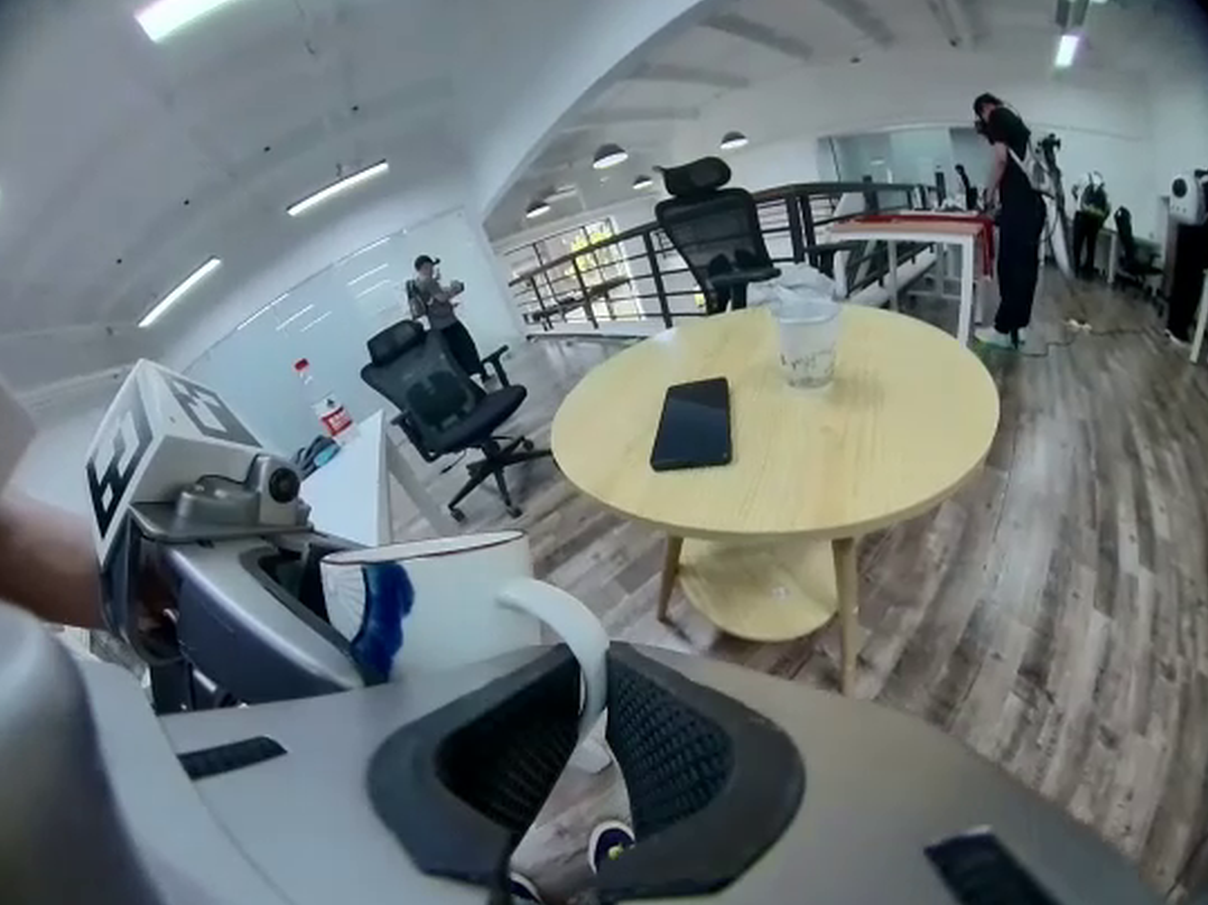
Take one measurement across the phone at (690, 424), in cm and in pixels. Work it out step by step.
Actual span ≈ 7.7 cm
Edge pixels: (657, 426), (729, 422)
Span in the image = √((729 − 657)² + (426 − 422)²) = 72 px
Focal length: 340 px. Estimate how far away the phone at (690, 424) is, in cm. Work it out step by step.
Distance from the camera = focal length × actual span ÷ span in the image = 340 × 7.7 ÷ 72 = 36.4 cm
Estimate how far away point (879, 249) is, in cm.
231.1
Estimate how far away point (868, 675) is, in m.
0.624
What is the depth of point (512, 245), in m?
5.154
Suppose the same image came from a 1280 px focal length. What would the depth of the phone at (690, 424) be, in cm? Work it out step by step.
Distance from the camera = focal length × actual span ÷ span in the image = 1280 × 7.7 ÷ 72 = 136.9 cm
